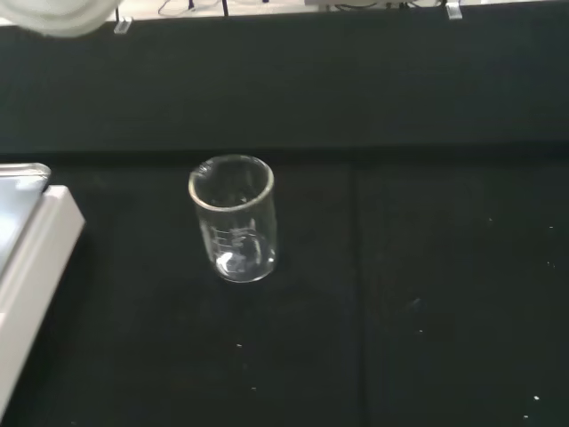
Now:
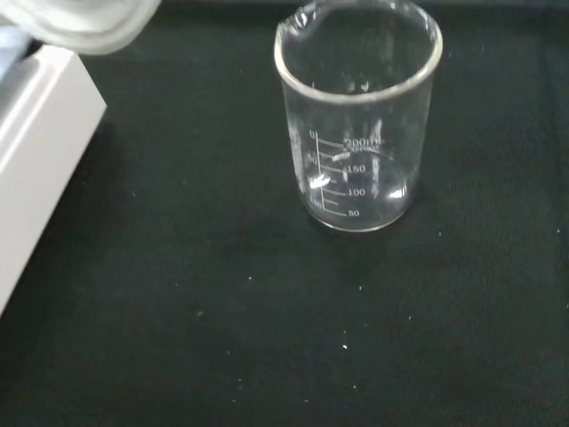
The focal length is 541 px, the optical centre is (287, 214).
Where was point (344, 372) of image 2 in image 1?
[240, 358]
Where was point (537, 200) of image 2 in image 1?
[346, 256]
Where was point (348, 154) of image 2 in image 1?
[236, 237]
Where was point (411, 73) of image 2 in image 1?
[261, 191]
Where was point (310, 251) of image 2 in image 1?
[219, 295]
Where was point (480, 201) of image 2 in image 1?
[315, 259]
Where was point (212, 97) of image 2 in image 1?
[152, 209]
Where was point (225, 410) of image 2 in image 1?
[173, 386]
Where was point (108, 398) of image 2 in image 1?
[101, 389]
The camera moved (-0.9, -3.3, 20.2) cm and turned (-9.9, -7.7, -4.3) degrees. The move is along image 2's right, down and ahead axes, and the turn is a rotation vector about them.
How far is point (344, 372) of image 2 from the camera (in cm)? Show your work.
Match in image 1: (240, 358)
Lens distortion: small
With the camera's turn undone = (240, 358) rotated by (9.9, 7.7, 4.3) degrees = (306, 260)
Parallax in y = 260 - 372 = -112 px
Pixels from centre = 260 - 214 = 46 px
Depth = (focal length * move down - pixels from centre * move ahead) / parallax = (541 * (-3.3) - 46 * 20.2) / (-112) = (-1785.3 - 929.2) / (-112) = -2714.5 / (-112) = 24.2 cm
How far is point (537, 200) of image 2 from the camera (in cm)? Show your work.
Match in image 1: (346, 256)
Lens distortion: small
With the camera's turn undone = (346, 256) rotated by (9.9, 7.7, 4.3) degrees = (421, 169)
Parallax in x = 421 - 537 = -116 px
Pixels from centre = 421 - 287 = 134 px
Depth = (focal length * move right - pixels from centre * move ahead) / parallax = (541 * (-0.9) - 134 * 20.2) / (-116) = (-486.9 - 2706.8) / (-116) = -3193.7 / (-116) = 27.5 cm
